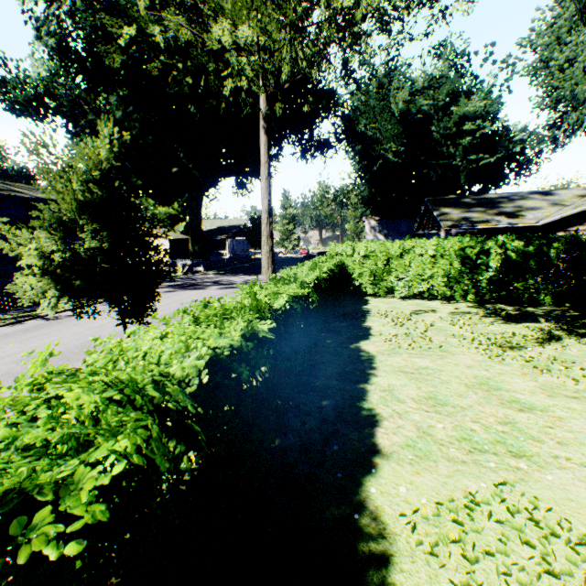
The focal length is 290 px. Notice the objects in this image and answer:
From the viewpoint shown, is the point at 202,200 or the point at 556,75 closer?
the point at 556,75

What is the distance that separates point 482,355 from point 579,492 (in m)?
4.40

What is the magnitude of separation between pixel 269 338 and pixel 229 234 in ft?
171

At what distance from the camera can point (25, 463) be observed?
1.19 metres

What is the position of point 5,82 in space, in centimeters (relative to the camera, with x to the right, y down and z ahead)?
(-2271, -1657, 2311)

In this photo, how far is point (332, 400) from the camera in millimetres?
5730

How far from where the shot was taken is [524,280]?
40.3 ft

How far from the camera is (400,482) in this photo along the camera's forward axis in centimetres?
375

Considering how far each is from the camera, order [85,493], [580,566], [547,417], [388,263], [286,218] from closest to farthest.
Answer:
[85,493] < [580,566] < [547,417] < [388,263] < [286,218]

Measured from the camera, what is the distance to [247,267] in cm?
3909

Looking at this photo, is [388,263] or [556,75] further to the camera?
[556,75]

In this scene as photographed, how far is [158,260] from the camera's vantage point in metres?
6.30

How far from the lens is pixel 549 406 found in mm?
5266

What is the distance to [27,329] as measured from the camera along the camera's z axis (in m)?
12.1

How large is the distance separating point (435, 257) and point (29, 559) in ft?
49.1

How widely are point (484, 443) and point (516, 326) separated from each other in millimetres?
7291

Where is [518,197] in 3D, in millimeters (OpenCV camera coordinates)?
(14528, -6159, 18859)

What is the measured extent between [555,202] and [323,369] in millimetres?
19183

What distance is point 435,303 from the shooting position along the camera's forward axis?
13750 millimetres

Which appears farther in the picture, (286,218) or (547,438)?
(286,218)

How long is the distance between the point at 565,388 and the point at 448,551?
16.1 ft

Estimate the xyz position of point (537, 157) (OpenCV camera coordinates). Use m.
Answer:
(31.65, -17.52, 38.00)

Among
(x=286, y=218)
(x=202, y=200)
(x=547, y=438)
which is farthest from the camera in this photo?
(x=286, y=218)
